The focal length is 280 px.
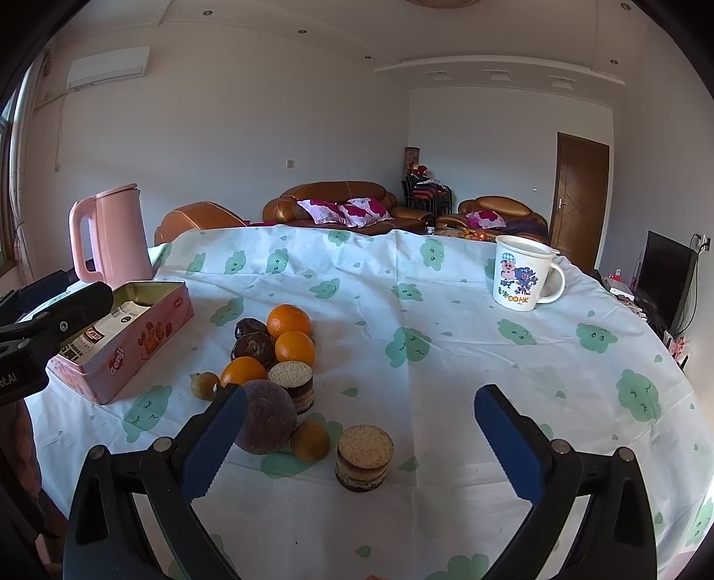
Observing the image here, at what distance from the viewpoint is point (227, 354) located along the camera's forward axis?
261mm

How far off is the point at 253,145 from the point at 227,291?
2.68m

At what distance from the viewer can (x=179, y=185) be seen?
189.4 cm

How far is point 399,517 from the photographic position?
4.87 inches

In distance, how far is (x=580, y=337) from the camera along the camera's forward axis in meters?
0.27

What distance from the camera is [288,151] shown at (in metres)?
2.66

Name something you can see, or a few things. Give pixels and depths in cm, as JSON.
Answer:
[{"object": "large purple-brown round fruit", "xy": [267, 422], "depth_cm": 14.7}, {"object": "small yellow-orange fruit", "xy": [309, 440], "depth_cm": 15.7}, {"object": "small tan fruit", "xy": [204, 384], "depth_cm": 19.3}]

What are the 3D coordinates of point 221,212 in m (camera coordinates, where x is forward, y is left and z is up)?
(1.341, 0.786, 0.540)

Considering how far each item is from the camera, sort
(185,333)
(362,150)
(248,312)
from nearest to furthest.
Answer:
(185,333), (248,312), (362,150)

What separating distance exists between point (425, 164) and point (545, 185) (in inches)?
82.00

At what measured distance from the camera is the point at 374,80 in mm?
3135

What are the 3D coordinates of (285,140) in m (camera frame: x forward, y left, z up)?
(2.574, 0.842, 1.865)

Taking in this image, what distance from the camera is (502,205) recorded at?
331.2cm

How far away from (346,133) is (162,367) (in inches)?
150.60

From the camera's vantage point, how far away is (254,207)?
2.60 meters

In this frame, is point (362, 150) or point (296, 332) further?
point (362, 150)

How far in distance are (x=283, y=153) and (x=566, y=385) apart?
318.2 cm

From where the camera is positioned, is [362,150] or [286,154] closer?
[286,154]
